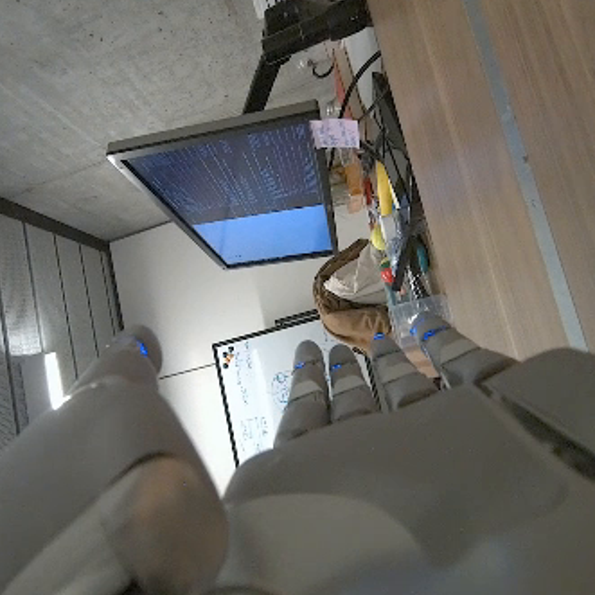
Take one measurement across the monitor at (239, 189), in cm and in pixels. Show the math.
Physical size ≈ 35.9 cm
Edges: (156, 201), (327, 177)
Apparent size = √((327 − 156)² + (201 − 177)²) = 173 px
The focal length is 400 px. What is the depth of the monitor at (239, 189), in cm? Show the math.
Distance = focal length × physical size / apparent size = 400 × 35.9 / 173 = 83.0 cm
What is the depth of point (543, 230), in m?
0.240
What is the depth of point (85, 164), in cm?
172.2
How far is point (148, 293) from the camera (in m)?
2.481
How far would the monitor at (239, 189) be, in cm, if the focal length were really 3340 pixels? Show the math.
Distance = focal length × physical size / apparent size = 3340 × 35.9 / 173 = 693.1 cm
